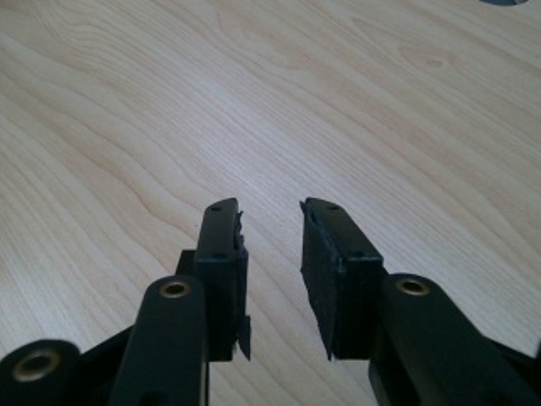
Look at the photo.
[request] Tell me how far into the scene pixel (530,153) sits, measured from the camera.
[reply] About 20.9 centimetres
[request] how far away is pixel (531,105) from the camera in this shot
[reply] About 22.4 centimetres
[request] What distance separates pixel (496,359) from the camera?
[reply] About 5.6 centimetres
